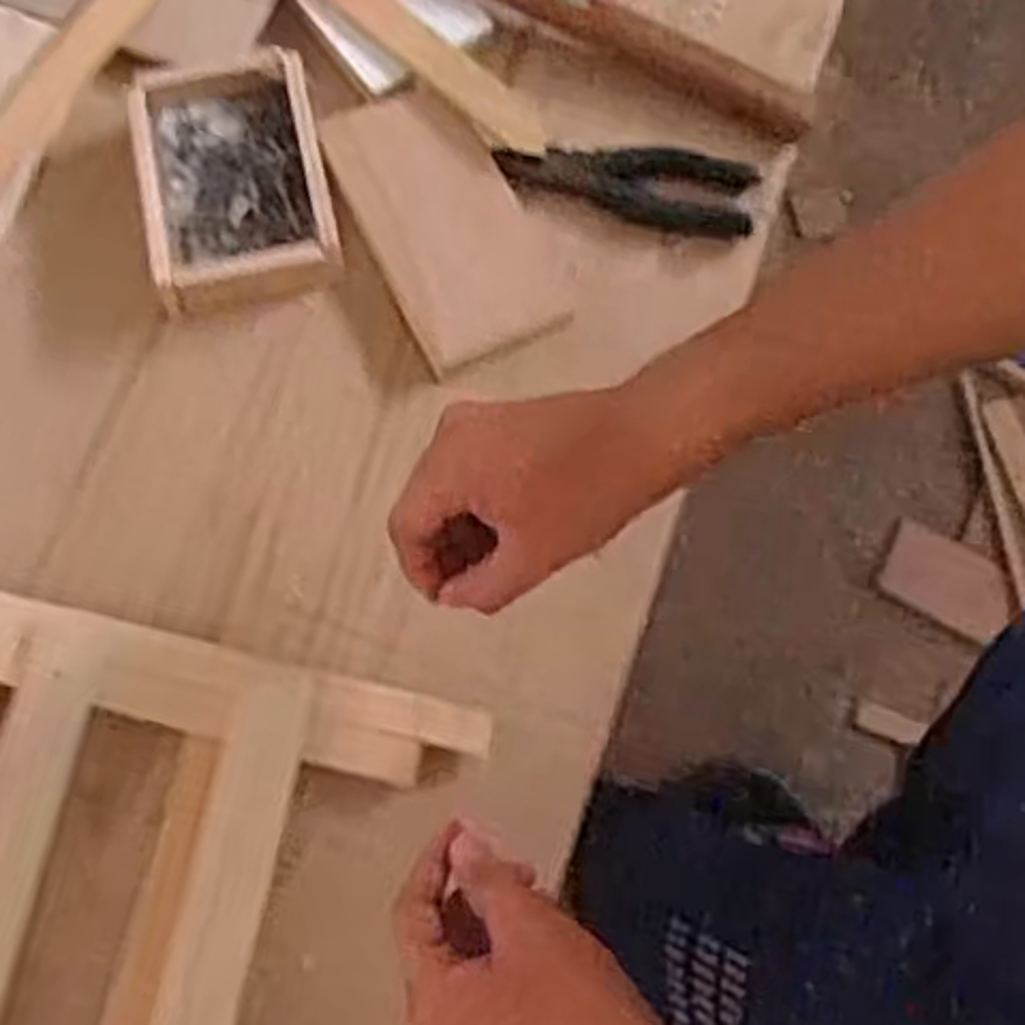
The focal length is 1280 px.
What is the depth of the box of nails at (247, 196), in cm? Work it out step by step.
Edge pixels: (203, 68), (251, 301)
Physical size ≈ 12.8 cm
Size in pixels = √((251 − 203)² + (301 − 68)²) = 238 px
Depth = focal length × physical size ÷ size in pixels = 1280 × 12.8 ÷ 238 = 68.8 cm
